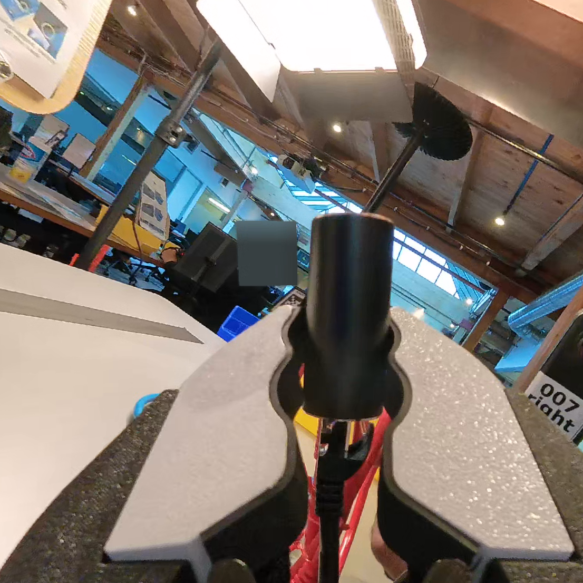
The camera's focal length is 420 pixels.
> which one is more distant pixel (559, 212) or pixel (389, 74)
pixel (559, 212)
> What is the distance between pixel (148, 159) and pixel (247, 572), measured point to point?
around 30.7 inches
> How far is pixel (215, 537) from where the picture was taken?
around 2.4 inches
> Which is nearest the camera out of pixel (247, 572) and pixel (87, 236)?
pixel (247, 572)
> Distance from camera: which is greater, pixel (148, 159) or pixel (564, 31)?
pixel (564, 31)
